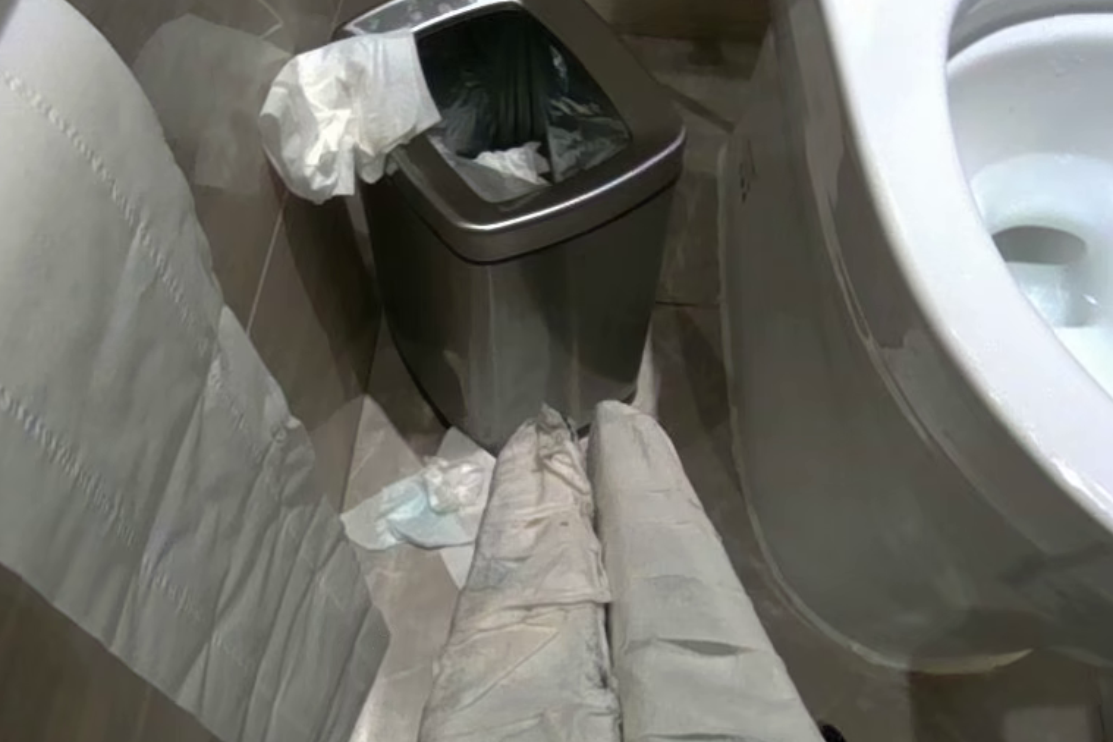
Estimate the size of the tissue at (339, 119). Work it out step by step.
Actual size ≈ 10.5 cm
Endpoints: (263, 145), (427, 90)
Apparent size = sqrt((427 - 263)^2 + (145 - 90)^2) = 173 px
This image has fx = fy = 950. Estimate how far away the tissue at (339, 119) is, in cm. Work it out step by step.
Depth = focal length * actual size / apparent size = 950 * 10.5 / 173 = 57.7 cm
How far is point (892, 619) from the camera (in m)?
0.71
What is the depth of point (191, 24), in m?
0.45
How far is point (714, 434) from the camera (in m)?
0.85
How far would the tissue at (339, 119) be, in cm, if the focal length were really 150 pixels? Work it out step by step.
Depth = focal length * actual size / apparent size = 150 * 10.5 / 173 = 9.1 cm
